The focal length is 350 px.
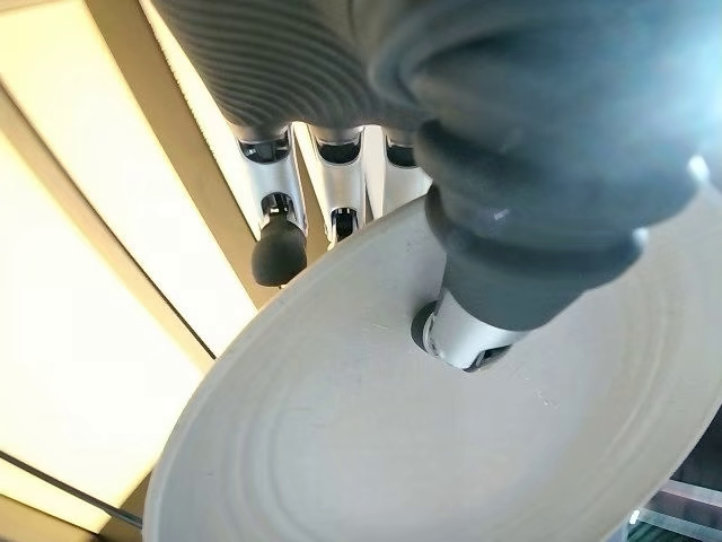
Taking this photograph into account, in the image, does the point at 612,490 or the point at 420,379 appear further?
the point at 612,490

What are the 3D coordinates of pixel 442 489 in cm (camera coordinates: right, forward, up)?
(3.6, 17.5, -9.8)

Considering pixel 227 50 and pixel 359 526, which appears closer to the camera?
pixel 227 50

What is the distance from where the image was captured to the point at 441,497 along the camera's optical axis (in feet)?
0.580

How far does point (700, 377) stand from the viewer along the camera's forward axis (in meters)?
0.161

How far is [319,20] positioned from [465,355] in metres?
0.085

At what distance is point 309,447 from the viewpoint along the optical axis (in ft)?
0.446

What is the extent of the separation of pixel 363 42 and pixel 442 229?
36 mm

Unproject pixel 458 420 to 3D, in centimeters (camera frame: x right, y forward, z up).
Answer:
(4.0, 15.9, -5.8)

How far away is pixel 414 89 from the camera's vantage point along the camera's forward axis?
60 millimetres

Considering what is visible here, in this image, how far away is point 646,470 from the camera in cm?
18.6

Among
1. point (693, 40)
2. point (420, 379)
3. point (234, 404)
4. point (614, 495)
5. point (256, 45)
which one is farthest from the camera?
point (614, 495)

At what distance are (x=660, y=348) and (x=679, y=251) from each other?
0.180 feet

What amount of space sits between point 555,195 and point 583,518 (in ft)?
0.710

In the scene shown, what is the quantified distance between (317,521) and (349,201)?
14.4 centimetres

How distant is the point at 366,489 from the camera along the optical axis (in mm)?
159

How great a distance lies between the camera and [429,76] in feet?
0.183

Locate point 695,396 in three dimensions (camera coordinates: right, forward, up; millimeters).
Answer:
(154, 166, -50)

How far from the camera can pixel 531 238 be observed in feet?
0.205

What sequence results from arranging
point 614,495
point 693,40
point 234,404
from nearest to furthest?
point 693,40 < point 234,404 < point 614,495

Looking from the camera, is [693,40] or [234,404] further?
[234,404]

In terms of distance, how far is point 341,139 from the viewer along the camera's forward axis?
146mm

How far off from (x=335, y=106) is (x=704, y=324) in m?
0.169
